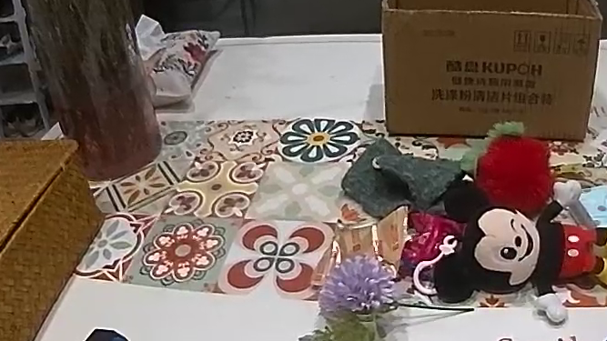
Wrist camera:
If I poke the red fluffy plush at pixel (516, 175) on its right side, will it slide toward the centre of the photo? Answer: yes
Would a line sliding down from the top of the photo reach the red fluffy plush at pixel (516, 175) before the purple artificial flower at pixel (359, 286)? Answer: yes
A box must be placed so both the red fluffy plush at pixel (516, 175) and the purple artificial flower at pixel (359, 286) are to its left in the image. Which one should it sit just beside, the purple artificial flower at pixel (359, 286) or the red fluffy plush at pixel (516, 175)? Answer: the red fluffy plush
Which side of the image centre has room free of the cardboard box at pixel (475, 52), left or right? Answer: left
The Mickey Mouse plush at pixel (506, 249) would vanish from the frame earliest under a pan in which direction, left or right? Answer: left
